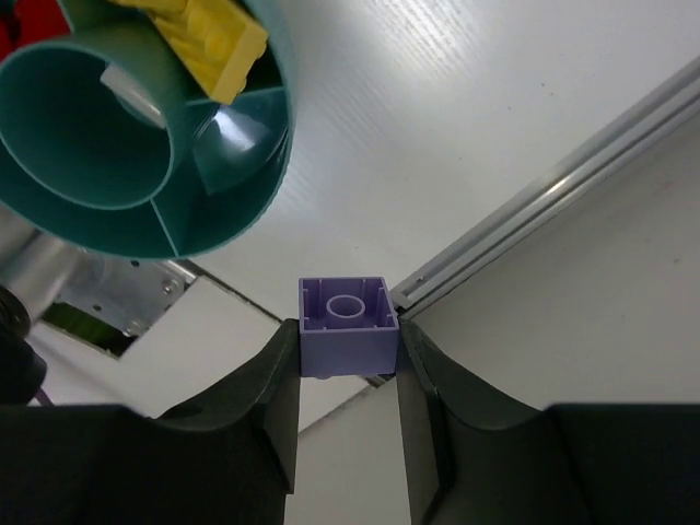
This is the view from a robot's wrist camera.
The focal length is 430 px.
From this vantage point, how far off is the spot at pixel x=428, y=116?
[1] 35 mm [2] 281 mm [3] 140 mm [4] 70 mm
2
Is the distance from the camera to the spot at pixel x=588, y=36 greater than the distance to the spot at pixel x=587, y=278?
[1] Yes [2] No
2
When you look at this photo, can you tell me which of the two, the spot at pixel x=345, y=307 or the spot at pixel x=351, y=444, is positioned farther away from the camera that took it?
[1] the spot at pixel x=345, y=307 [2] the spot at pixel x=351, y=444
2
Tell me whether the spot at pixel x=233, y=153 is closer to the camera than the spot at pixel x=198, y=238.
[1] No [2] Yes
1
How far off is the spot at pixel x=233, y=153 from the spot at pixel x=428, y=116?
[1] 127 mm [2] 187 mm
1
